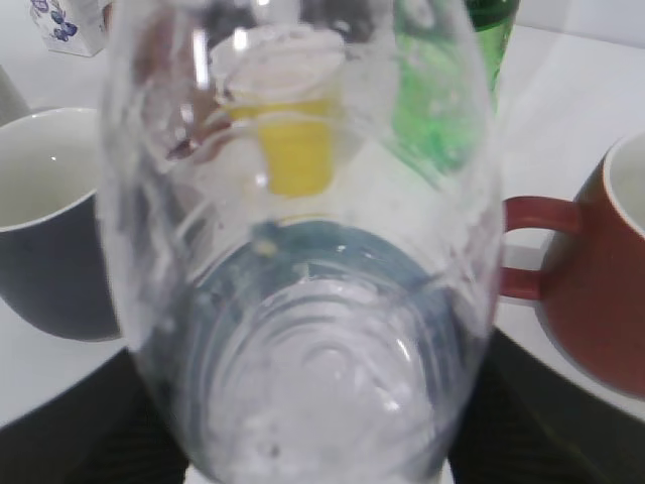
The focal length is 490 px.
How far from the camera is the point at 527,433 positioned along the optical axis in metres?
0.067

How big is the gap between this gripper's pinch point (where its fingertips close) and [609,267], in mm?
106

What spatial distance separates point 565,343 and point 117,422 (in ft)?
0.599

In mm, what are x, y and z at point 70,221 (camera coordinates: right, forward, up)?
(-96, 187, 1)

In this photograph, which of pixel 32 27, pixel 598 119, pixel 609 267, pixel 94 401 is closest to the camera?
pixel 94 401

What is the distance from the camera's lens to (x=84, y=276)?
20.4cm

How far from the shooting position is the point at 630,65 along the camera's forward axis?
1.169 feet

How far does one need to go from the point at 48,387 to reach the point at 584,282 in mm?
228

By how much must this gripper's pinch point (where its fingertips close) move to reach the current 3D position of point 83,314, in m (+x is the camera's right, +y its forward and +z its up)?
(-0.105, 0.097, -0.014)

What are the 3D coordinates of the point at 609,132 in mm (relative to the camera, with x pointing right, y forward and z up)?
(178, 312, 57)

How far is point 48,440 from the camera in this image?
0.211 ft

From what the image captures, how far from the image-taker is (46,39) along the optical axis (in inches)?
17.98

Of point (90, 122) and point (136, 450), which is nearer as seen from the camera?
point (136, 450)

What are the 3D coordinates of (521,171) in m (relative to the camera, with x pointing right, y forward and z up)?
(0.117, 0.294, 0.031)

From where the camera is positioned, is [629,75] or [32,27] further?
[32,27]

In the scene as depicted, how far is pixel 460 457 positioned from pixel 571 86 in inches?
12.59

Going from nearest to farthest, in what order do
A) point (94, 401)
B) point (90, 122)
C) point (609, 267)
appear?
point (94, 401), point (609, 267), point (90, 122)

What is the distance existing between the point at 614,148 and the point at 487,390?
5.41 inches

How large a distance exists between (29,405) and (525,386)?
0.222 m

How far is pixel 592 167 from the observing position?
293mm

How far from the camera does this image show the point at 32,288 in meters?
0.201

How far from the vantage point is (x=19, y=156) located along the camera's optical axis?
0.229m

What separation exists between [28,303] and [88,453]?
0.576 ft

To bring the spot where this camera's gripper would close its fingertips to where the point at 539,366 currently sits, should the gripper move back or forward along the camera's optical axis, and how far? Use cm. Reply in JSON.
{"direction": "back", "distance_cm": 3.8}

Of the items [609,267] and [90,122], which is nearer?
[609,267]

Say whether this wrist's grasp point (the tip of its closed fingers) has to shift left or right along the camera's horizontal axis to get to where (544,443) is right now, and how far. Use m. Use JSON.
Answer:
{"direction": "right", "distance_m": 0.029}

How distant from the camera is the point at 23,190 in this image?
9.17 inches
